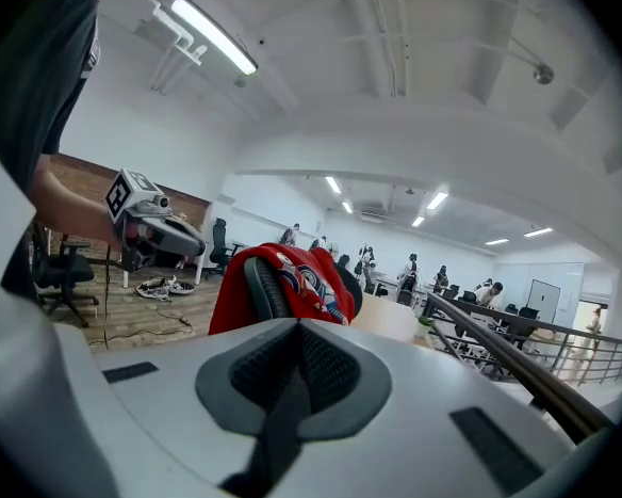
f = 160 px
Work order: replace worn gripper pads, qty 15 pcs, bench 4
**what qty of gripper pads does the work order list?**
15 pcs

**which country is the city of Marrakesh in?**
Marrakesh is in Morocco.

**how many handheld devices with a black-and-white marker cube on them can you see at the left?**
There is one, held out by the person on the left.

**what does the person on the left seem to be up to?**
Holding out a handheld gripper device, probably recording a demo

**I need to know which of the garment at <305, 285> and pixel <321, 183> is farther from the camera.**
Pixel <321, 183>

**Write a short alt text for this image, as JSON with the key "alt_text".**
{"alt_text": "Fisheye view past a gripper toward a red item with a printed design, in a large white room with people in the background"}

